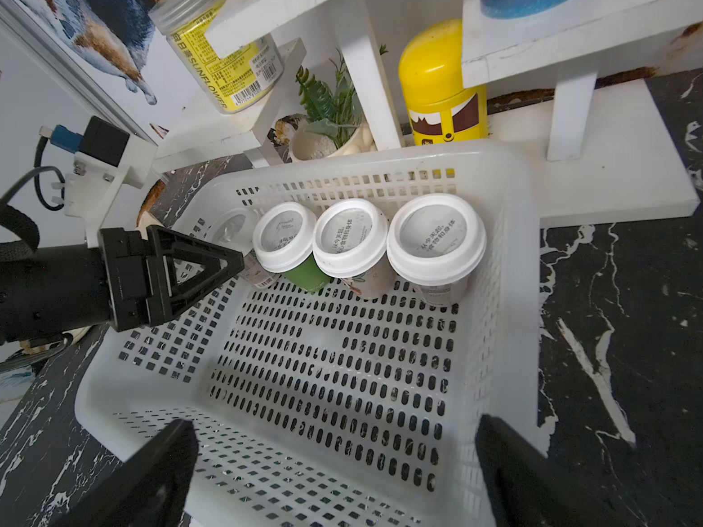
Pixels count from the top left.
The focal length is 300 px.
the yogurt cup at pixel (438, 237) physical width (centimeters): 6.8
